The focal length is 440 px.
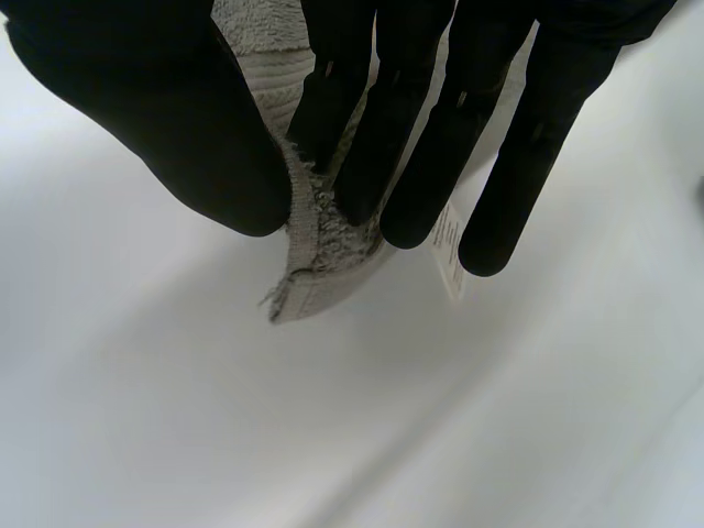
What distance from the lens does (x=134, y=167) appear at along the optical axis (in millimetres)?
179

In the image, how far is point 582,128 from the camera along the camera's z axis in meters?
0.242

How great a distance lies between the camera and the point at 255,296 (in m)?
0.187
